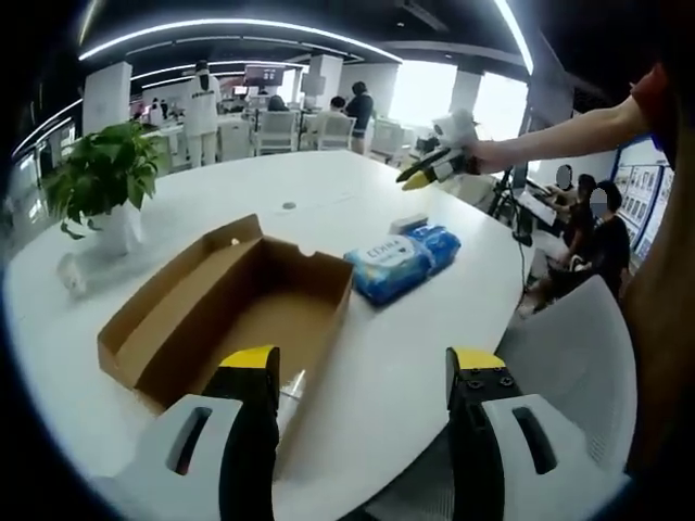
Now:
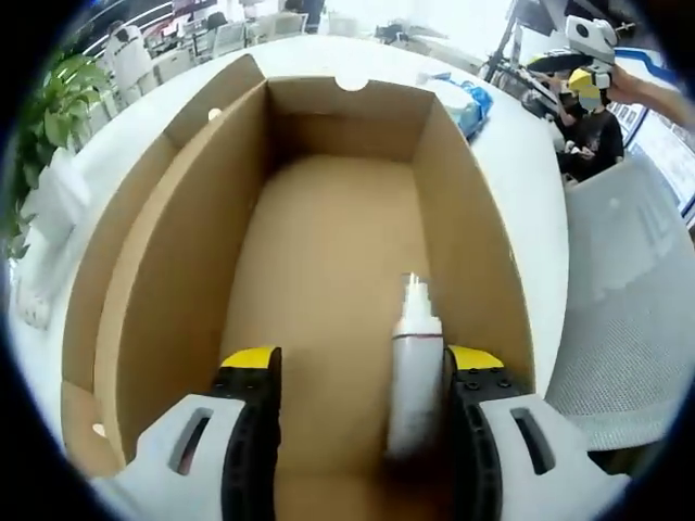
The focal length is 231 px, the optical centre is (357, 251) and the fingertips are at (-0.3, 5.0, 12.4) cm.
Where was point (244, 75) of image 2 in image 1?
[252, 228]
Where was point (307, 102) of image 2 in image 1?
[283, 256]
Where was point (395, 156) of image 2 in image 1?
[329, 299]
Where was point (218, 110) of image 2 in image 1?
[238, 241]
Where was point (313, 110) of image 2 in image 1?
[286, 261]
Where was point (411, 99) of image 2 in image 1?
[339, 267]
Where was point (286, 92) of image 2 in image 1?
[272, 248]
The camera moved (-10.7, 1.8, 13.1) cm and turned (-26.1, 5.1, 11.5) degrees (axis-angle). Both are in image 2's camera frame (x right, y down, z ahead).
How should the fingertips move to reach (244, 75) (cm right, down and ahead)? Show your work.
Same point in image 1: (252, 228)
Lens distortion: too large to triangulate
Estimated depth ≈ 14.4 cm
Right of the camera ≈ -10.2 cm
Down from the camera ≈ -16.0 cm
From the fingertips = (right, down, depth) - fingertips = (-10.2, -16.0, 14.4) - (-0.3, 5.0, 12.4) = (-9.9, -21.0, 2.0) cm
Would closing now pinch that exact spot? no
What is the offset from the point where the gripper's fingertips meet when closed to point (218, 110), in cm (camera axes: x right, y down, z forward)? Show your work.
Same point in image 1: (238, 241)
Lens distortion: too large to triangulate
Estimated depth ≈ 17.0 cm
Right of the camera ≈ -14.1 cm
Down from the camera ≈ -14.4 cm
From the fingertips = (right, down, depth) - fingertips = (-14.1, -14.4, 17.0) - (-0.3, 5.0, 12.4) = (-13.8, -19.4, 4.6) cm
Would closing now pinch that exact spot? no
